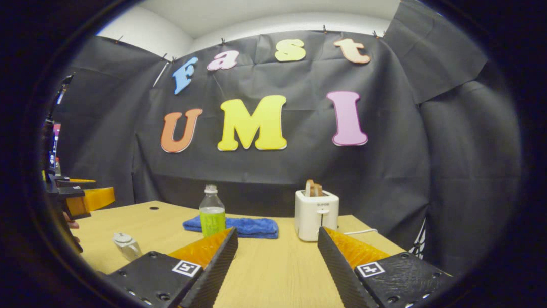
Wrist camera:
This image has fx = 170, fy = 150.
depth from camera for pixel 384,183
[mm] Pixel 384,183 appears at a camera distance of 589 mm.
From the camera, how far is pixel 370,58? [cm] Pixel 370,58 appears at a camera distance of 69.4 cm.
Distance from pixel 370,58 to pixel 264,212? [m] The segment joining pixel 264,212 and pixel 370,58 has a length of 1.186 m.
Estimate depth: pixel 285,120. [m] The distance from the camera to pixel 285,120 is 0.753 m.
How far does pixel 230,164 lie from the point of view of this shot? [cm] Pixel 230,164 sits 76.1 cm from the camera.
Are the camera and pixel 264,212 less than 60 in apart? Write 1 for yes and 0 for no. 1
